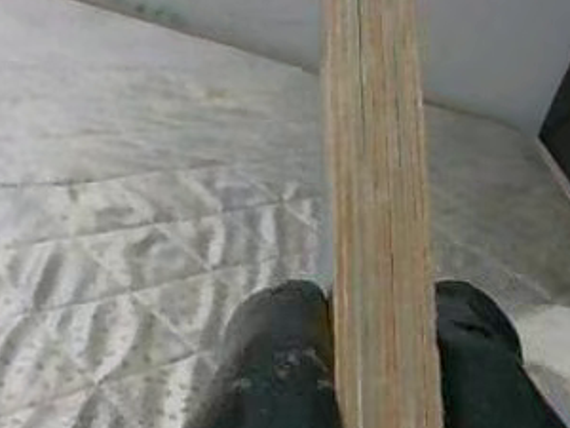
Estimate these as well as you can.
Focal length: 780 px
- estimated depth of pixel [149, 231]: 0.803 meters.
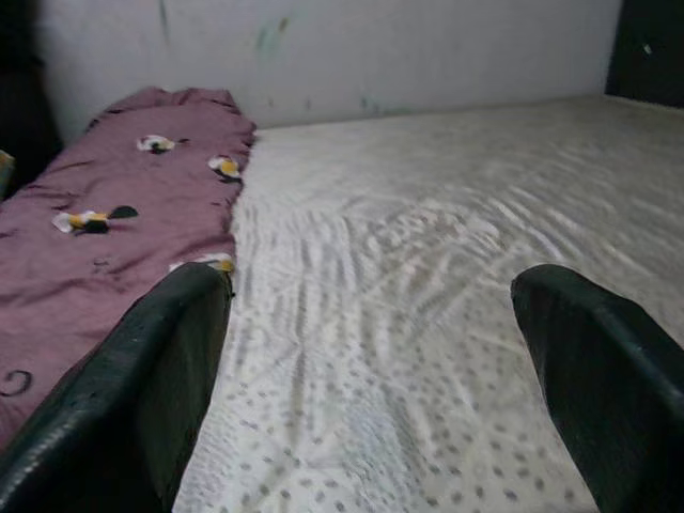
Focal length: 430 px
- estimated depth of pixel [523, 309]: 0.101 meters.
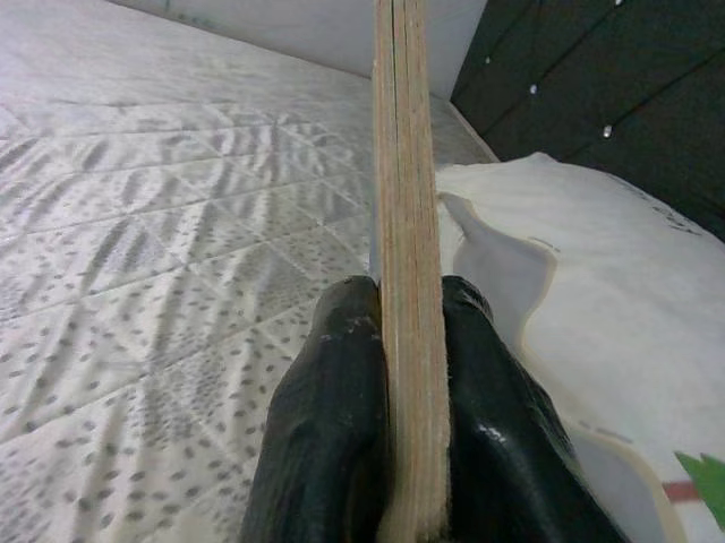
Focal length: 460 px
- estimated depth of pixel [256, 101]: 0.884 meters.
